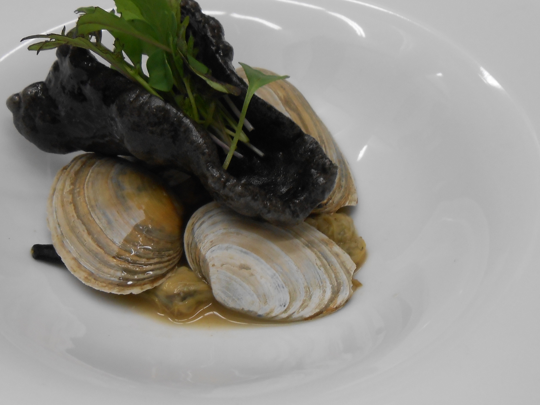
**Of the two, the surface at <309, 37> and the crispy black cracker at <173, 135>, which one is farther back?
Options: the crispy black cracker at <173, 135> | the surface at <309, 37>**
the surface at <309, 37>

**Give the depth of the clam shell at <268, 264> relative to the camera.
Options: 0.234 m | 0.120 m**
0.234 m

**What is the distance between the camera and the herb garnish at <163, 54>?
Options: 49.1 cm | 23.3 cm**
23.3 cm

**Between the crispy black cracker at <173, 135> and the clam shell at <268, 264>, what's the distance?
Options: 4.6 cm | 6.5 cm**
4.6 cm

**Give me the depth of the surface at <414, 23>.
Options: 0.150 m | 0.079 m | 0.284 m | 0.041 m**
0.284 m

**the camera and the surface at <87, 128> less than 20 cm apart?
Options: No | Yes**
No

